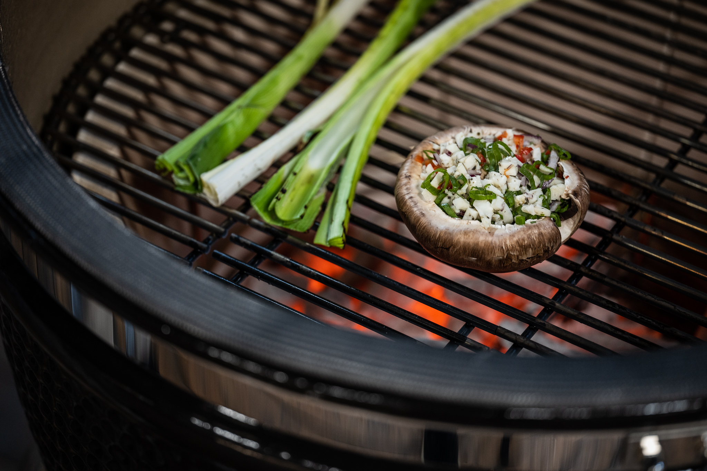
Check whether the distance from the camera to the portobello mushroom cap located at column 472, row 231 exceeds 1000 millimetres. no
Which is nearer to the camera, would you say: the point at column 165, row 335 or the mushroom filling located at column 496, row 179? the point at column 165, row 335
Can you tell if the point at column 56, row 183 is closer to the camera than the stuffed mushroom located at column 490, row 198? yes
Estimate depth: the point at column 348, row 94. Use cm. about 62.2 centimetres
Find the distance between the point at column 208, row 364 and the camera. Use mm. about 390 millimetres
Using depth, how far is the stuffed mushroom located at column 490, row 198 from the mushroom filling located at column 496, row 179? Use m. about 0.016 metres
